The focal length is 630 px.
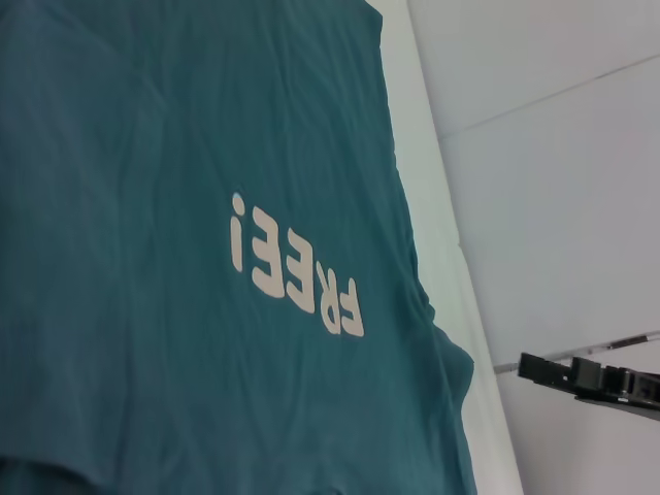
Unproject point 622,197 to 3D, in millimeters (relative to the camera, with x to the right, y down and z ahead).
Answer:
(403, -74, 856)

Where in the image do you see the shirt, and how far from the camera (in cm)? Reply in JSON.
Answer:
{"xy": [156, 206], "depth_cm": 28.8}

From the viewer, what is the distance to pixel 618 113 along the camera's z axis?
2.902 ft

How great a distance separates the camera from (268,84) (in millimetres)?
453

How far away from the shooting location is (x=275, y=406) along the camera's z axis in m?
0.33

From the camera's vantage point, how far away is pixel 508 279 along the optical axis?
0.91 metres

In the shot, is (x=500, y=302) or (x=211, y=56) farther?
(x=500, y=302)

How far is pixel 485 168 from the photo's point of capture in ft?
3.15

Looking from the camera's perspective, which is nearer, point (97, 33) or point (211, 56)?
point (97, 33)

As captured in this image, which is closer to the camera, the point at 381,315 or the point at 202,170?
the point at 202,170

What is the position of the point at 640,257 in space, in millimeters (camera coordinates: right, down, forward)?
(414, 7, 828)

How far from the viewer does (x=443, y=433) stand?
21.25 inches

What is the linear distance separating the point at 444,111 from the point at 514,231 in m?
0.23

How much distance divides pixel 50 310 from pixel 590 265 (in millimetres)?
796

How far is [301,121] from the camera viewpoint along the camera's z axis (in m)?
0.49

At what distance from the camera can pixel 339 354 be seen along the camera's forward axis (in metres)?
0.42

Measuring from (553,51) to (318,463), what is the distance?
31.84 inches

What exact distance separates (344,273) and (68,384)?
29.9 centimetres
